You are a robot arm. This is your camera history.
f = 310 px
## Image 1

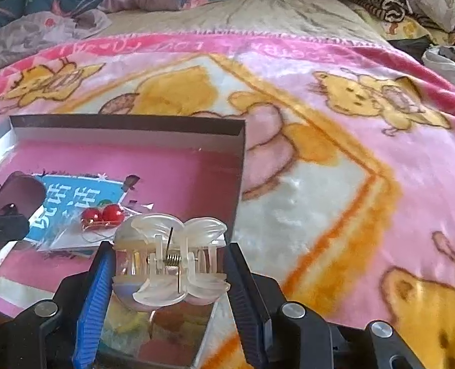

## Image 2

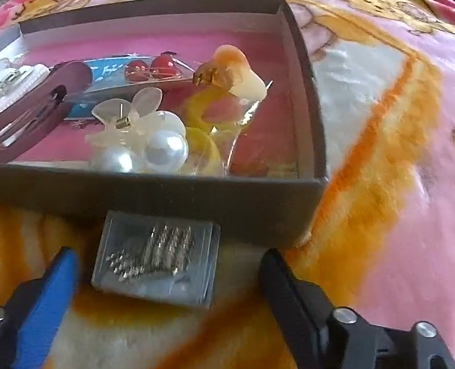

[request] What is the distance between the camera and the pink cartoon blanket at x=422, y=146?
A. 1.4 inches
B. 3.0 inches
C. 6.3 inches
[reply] C
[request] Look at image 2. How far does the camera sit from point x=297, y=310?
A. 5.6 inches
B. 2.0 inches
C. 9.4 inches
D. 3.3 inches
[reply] D
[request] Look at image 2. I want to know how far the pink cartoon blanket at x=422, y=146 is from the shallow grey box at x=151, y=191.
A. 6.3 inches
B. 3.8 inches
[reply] A
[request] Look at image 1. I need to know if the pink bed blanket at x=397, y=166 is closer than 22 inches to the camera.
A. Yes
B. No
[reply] A
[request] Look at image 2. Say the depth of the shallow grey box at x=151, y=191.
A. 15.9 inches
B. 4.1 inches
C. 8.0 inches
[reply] B
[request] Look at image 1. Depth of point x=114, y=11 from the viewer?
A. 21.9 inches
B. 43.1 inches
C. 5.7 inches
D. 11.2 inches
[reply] B
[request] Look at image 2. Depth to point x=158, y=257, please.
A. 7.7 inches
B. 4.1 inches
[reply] B
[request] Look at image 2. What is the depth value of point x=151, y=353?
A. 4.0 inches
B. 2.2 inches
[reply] A
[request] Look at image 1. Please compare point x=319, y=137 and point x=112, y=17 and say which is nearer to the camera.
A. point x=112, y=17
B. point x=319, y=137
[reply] B
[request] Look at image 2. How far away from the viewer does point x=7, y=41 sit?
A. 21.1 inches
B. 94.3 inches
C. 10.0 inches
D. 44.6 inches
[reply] C
